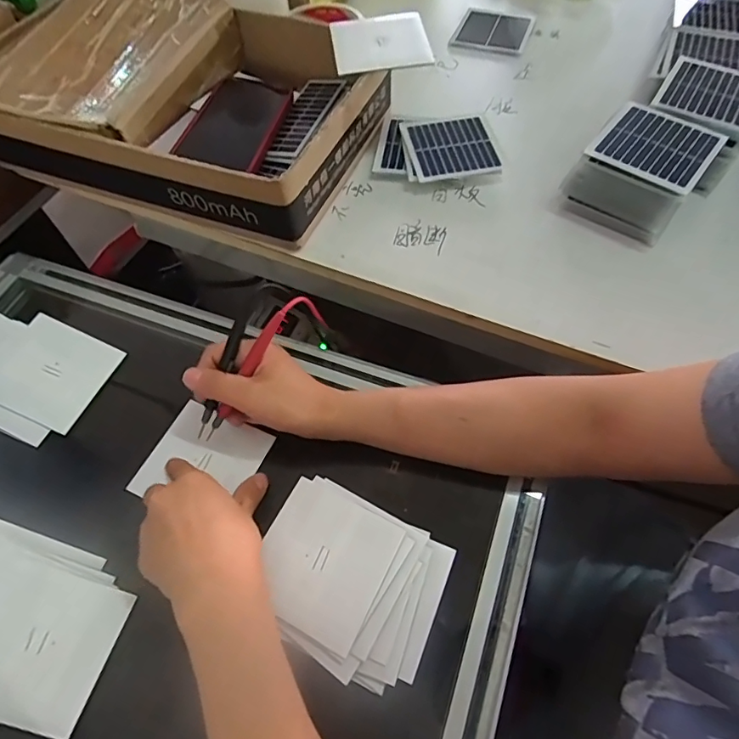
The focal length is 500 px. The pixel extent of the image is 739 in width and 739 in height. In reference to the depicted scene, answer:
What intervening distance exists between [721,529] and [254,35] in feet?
1.980

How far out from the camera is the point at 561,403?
0.355 meters

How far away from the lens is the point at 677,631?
0.848 feet

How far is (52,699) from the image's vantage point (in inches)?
12.93

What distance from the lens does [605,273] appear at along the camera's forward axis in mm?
449

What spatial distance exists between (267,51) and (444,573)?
54.8 cm

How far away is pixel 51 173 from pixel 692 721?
25.97 inches

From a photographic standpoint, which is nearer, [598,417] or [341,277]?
[598,417]

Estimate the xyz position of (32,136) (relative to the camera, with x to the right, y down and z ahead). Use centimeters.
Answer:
(-30.4, -21.1, 45.4)

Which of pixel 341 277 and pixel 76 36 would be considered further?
pixel 76 36

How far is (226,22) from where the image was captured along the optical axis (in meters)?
0.526

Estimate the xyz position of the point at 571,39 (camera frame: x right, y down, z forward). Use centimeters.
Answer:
(26.3, -43.0, 65.6)

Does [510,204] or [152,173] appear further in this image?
[510,204]

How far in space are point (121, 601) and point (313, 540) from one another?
0.145 meters

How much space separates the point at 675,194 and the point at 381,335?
0.324 meters

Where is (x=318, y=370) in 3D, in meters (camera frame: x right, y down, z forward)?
(-0.046, 0.001, 0.461)

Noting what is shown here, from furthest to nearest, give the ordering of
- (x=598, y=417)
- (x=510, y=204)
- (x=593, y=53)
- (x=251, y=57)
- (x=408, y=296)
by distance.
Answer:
(x=593, y=53) > (x=251, y=57) > (x=510, y=204) > (x=408, y=296) > (x=598, y=417)

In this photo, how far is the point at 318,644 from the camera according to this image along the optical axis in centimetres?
32.6

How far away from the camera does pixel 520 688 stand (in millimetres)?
451

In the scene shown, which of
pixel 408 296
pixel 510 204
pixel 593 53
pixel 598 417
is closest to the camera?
pixel 598 417

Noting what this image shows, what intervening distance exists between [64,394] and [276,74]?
0.406 metres

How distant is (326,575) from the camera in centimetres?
34.6

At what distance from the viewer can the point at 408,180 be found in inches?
19.04
